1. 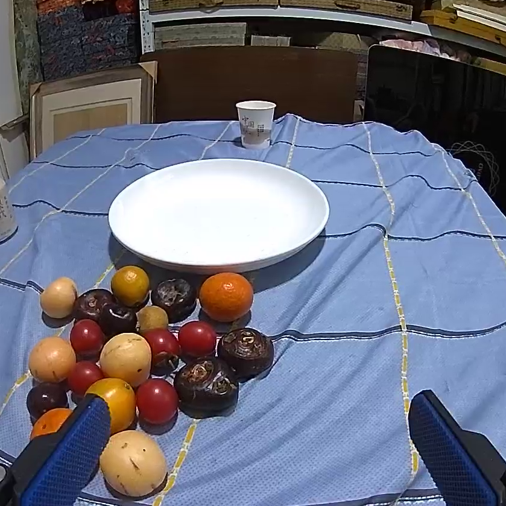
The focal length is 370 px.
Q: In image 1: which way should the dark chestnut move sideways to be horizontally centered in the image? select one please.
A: right
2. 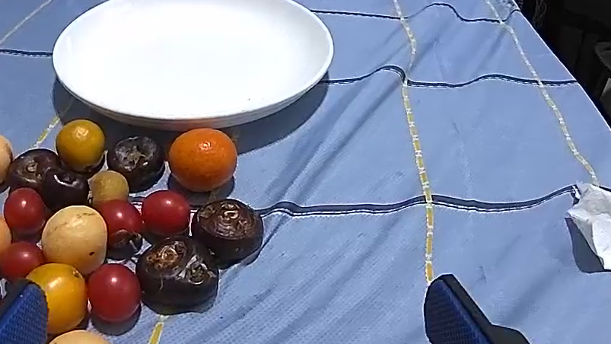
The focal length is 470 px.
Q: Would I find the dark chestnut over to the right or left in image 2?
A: left
